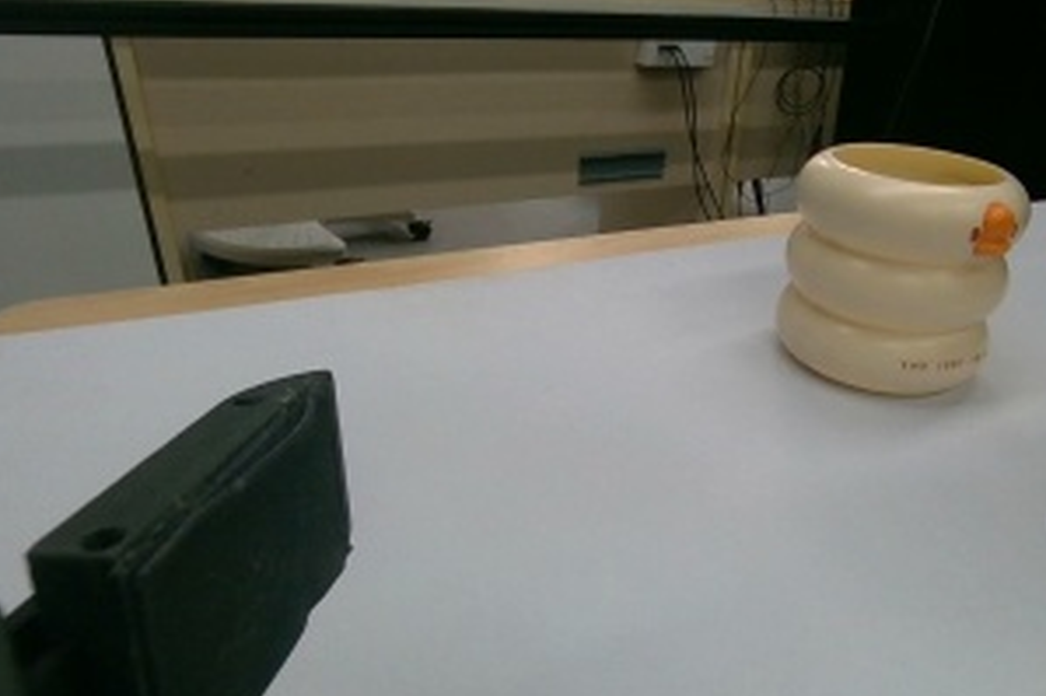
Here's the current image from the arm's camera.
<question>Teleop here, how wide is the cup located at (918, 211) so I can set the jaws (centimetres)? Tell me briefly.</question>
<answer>I'd say 9.4 cm.</answer>
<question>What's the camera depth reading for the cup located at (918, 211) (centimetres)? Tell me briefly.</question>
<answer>Somewhere near 31.1 cm.</answer>
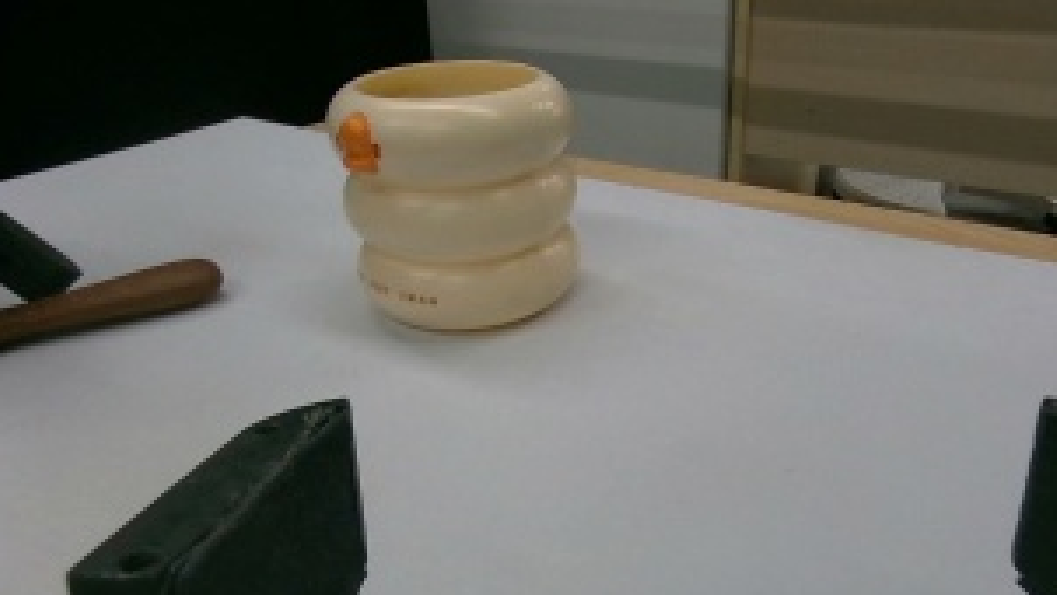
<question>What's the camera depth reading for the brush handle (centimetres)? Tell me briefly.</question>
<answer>Somewhere near 35.3 cm.</answer>
